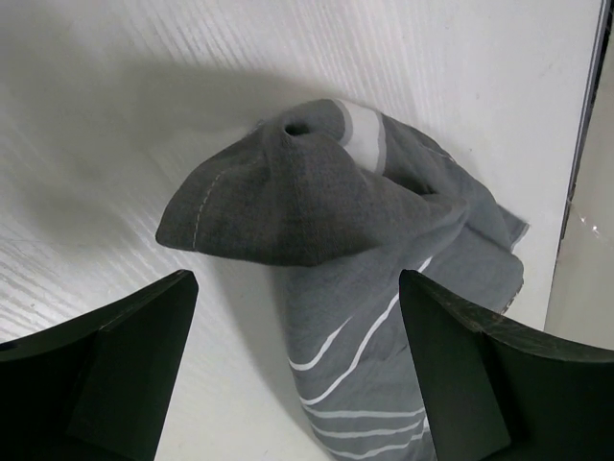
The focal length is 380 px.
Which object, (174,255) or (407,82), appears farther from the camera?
(407,82)

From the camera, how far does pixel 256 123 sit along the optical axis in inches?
6.48

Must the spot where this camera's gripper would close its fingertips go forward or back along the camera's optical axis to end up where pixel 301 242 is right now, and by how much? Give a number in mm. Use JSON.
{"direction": "back", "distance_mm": 22}

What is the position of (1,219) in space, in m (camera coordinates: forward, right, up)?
(0.126, -0.105, 0.006)

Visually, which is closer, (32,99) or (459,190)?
(32,99)

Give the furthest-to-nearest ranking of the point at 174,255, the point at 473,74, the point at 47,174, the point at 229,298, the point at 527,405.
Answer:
the point at 473,74, the point at 229,298, the point at 174,255, the point at 47,174, the point at 527,405

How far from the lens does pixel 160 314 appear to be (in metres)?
0.116

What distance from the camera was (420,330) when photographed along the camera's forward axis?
0.399 ft

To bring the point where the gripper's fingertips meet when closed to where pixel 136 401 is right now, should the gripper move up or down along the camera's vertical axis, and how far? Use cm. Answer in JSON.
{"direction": "down", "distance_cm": 2.8}

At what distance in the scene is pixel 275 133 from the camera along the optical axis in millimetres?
135

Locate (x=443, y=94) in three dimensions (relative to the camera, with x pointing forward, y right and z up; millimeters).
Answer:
(227, 82, 86)

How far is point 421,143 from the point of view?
21.0 cm

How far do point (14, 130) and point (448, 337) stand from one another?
14.4 centimetres

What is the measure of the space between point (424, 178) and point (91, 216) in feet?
0.512

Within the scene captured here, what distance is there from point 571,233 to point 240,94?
1.788 ft

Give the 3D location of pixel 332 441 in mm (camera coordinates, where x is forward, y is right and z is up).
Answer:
(277, 17, -153)

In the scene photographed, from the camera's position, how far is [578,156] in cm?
42.2

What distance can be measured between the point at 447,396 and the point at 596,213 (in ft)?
1.641

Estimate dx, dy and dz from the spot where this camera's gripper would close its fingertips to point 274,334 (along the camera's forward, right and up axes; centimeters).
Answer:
(8.4, -1.6, -4.5)

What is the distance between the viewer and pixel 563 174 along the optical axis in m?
0.398

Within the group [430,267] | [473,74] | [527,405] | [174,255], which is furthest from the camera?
[430,267]

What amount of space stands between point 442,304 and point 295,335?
0.335 feet

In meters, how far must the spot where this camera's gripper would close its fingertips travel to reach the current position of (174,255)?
0.060

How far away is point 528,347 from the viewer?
0.232ft

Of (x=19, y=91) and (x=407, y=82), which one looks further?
(x=407, y=82)

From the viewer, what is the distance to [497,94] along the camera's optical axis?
10.25 inches

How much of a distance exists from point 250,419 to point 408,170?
0.196 metres
